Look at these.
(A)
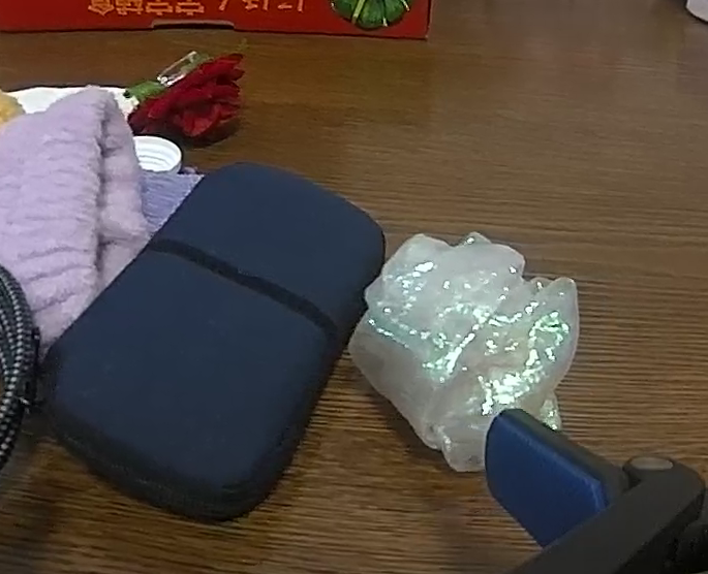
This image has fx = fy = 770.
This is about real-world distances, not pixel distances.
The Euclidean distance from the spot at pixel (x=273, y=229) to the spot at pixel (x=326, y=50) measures 25.8 cm.
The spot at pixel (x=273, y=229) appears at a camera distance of 25.6 cm.
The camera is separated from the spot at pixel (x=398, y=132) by 38.8 cm.
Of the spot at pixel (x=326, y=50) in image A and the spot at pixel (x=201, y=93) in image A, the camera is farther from the spot at pixel (x=326, y=50) in image A.
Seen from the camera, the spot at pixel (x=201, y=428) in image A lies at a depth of 19.3 cm.
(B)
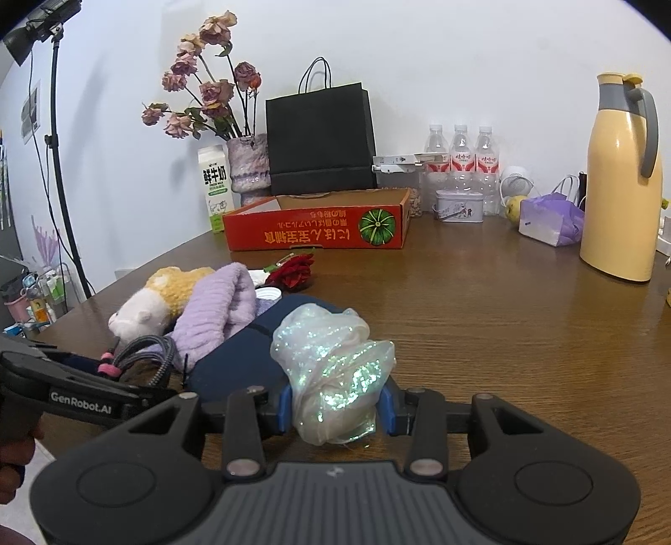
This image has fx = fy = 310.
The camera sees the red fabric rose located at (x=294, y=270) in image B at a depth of 35.2 cm.
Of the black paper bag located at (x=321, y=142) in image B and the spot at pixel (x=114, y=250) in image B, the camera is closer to the black paper bag located at (x=321, y=142) in image B.
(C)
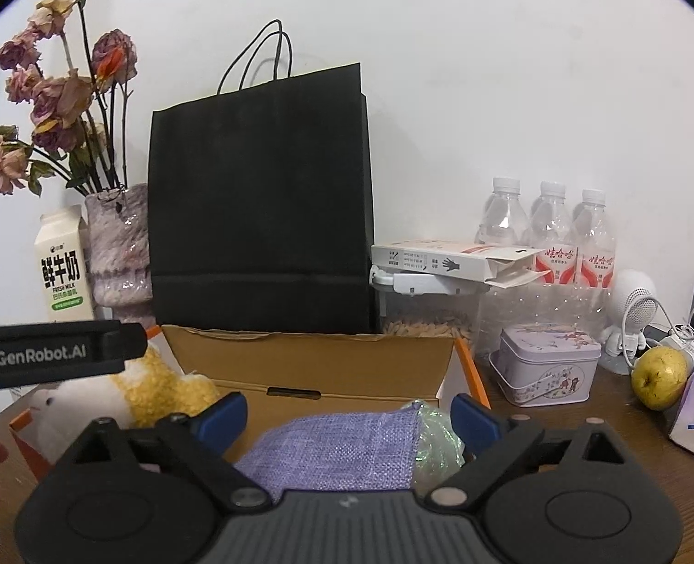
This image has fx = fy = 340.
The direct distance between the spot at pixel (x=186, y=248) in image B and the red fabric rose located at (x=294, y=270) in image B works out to 44.4 cm.
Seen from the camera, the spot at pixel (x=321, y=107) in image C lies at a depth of 28.3 cm.
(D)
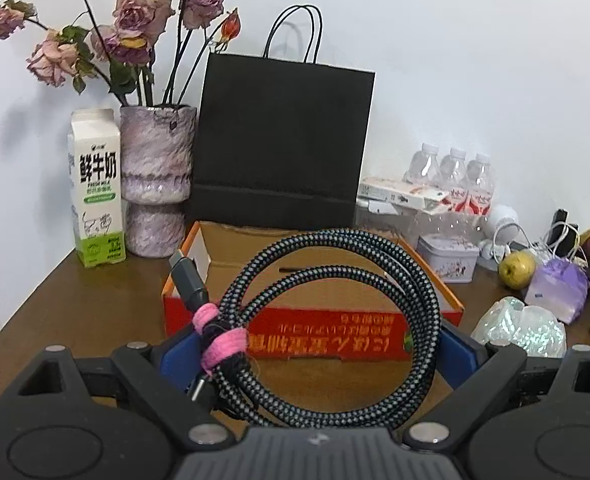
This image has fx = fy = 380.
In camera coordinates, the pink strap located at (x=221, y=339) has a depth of 12.5 cm.
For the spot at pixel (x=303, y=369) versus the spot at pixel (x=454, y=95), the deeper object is the spot at pixel (x=454, y=95).
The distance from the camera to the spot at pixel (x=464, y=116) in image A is 40.6 cm.
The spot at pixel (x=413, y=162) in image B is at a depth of 59.6 cm.
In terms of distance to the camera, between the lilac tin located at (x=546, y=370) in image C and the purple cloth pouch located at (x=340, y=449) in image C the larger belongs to the lilac tin.
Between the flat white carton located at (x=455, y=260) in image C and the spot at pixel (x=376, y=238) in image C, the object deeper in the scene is the spot at pixel (x=376, y=238) in image C.
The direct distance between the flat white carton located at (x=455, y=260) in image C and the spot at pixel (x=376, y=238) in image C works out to 15.5 cm.
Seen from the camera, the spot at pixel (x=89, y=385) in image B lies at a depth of 12.3 cm.
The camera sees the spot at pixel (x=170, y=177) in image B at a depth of 92.3 cm.
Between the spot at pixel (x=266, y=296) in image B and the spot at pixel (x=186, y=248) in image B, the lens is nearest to the spot at pixel (x=266, y=296) in image B.
